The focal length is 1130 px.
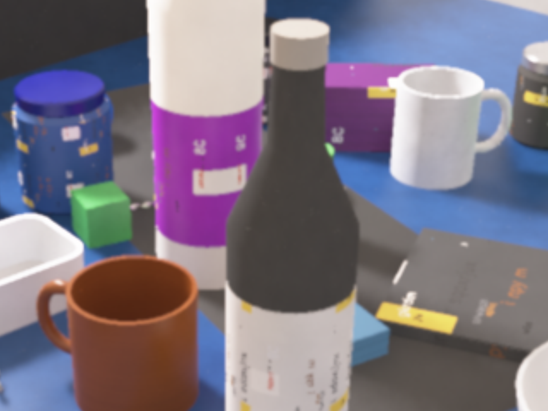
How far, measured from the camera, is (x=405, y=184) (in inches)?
43.97

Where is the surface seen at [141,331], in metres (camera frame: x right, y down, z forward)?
(-0.087, 0.082, 0.732)

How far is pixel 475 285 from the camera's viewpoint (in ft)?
3.039

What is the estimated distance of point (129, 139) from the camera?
119.9cm

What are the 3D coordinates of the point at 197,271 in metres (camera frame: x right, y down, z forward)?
(-0.063, 0.054, 0.926)

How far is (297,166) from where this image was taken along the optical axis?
60.9 cm

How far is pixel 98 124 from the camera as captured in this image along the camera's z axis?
40.04 inches

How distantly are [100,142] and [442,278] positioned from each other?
1.088ft

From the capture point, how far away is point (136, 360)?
2.434 ft

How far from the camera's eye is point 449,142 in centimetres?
108.6

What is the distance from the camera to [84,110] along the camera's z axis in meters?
1.004

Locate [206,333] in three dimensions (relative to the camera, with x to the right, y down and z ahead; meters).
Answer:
(-0.053, 0.099, 0.877)

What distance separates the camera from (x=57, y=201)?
3.380 feet
